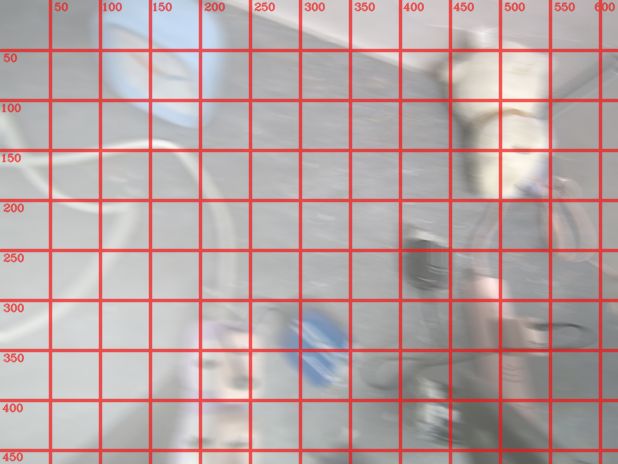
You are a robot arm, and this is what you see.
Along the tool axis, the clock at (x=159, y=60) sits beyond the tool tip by 224 millimeters.
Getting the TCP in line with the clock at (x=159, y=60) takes 143 millimeters left and 108 millimeters up.
